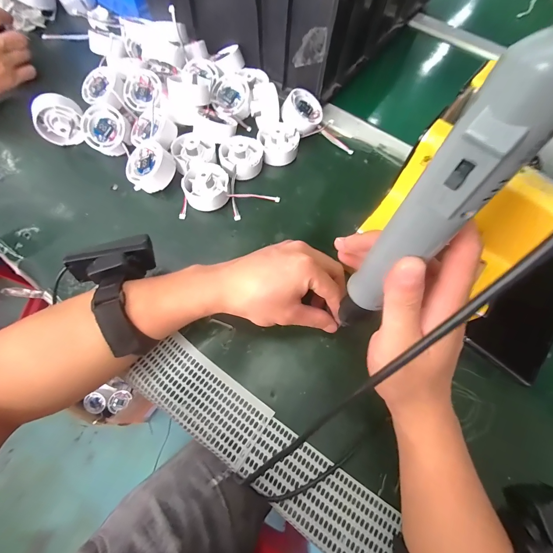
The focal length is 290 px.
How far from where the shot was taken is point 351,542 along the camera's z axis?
0.23 meters

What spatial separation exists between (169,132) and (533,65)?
36.7 cm

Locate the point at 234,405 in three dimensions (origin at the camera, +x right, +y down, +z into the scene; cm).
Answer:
(-3.9, 11.8, 26.7)

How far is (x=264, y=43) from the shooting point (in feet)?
1.34

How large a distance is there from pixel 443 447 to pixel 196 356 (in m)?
0.21

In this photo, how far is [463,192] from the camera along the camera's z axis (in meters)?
0.12

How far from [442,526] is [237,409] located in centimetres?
16.7

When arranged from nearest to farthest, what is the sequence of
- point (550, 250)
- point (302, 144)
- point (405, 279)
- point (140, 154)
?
point (550, 250)
point (405, 279)
point (140, 154)
point (302, 144)

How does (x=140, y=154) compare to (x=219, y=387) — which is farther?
(x=140, y=154)

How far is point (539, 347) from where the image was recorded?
292 millimetres

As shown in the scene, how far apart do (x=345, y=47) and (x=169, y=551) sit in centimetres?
67.6

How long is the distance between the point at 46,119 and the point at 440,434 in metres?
0.52

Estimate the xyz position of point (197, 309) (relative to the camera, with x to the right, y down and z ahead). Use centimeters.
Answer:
(-6.6, 2.8, 24.5)

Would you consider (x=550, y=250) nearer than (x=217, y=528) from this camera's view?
Yes

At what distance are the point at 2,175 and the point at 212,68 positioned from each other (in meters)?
0.32

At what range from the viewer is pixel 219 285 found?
0.25m

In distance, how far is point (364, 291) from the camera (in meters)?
0.21

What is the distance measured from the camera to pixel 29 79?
0.43 m

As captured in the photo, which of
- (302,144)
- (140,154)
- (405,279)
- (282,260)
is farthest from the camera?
(302,144)

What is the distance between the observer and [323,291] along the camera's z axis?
0.26 m

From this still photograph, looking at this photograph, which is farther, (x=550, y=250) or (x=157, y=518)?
(x=157, y=518)

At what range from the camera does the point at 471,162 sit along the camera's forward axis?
0.12m

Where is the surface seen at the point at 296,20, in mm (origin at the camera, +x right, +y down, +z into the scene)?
(26, -325, 370)
